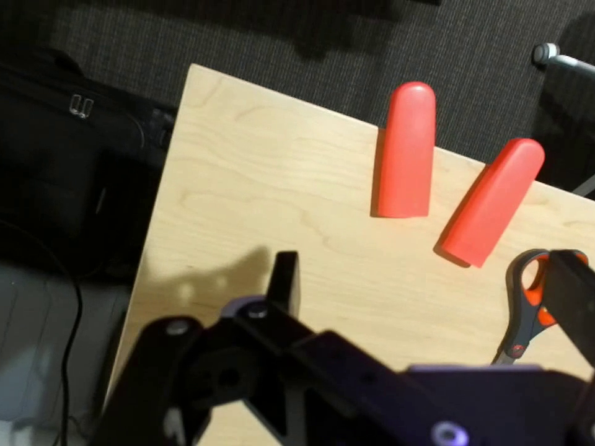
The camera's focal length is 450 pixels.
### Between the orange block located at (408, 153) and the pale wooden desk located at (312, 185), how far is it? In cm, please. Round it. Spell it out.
Eight centimetres.

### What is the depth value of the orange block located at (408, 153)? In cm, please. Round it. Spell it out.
Thirty-six centimetres.

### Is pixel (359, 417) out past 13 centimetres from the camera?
No.

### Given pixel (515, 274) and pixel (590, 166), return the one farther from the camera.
Pixel (590, 166).

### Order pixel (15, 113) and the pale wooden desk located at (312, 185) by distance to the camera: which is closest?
The pale wooden desk located at (312, 185).

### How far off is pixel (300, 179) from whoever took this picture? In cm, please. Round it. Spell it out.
Thirty-seven centimetres.

